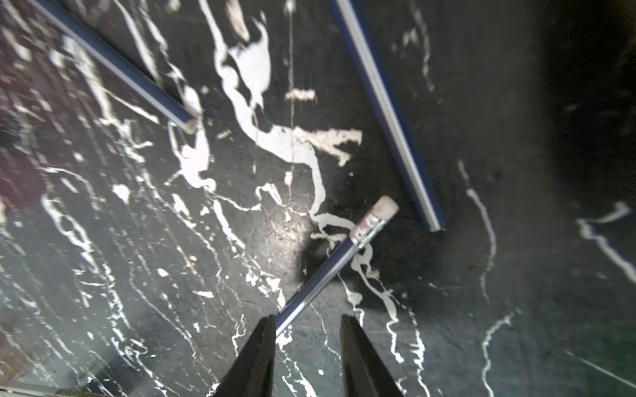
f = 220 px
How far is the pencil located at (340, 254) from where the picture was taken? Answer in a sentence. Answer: The camera sees the pencil located at (340, 254) at a depth of 9.4 cm.
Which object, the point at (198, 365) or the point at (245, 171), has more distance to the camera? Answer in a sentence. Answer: Of the point at (198, 365) and the point at (245, 171), the one with the larger depth is the point at (198, 365).
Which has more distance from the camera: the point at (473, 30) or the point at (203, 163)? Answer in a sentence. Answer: When the point at (203, 163) and the point at (473, 30) are compared by camera distance, the farther is the point at (203, 163).
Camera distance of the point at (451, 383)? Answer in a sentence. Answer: In camera coordinates, the point at (451, 383) has a depth of 10.4 cm.
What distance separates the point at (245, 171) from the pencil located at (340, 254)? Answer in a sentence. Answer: From the point at (245, 171) to the pencil located at (340, 254) it is 5.2 cm.
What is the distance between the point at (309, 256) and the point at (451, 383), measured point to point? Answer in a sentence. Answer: The direct distance between the point at (309, 256) and the point at (451, 383) works out to 8.7 cm.
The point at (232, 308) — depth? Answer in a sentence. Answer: The point at (232, 308) has a depth from the camera of 13.3 cm.
